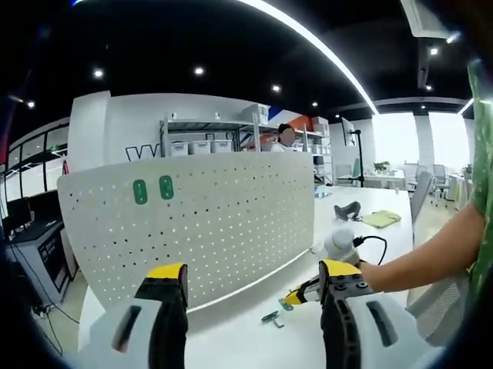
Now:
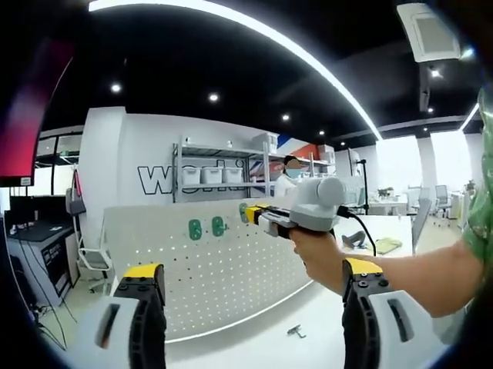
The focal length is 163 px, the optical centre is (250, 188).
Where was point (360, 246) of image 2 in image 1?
[354, 218]
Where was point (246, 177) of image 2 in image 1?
[237, 150]
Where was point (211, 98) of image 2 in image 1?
[196, 71]
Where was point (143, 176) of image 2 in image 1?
[132, 156]
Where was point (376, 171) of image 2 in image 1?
[372, 146]
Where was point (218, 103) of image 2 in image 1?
[204, 76]
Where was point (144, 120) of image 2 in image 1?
[130, 100]
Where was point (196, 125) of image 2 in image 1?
[183, 100]
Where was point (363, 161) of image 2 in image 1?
[358, 132]
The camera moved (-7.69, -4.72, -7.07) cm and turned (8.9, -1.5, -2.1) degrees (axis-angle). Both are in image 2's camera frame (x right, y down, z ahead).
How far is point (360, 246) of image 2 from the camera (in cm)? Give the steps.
Same point in image 1: (354, 218)
Lens distortion: too large to triangulate
Depth: about 81.2 cm
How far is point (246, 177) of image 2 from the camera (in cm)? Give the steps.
Same point in image 1: (237, 150)
Lens distortion: small
Corrected for the turn = (237, 150) rotated by (-8.9, 1.5, 2.1) degrees = (242, 176)
Parallax in x = 242 - 246 = -4 px, too small to triangulate
Depth: about 329.4 cm
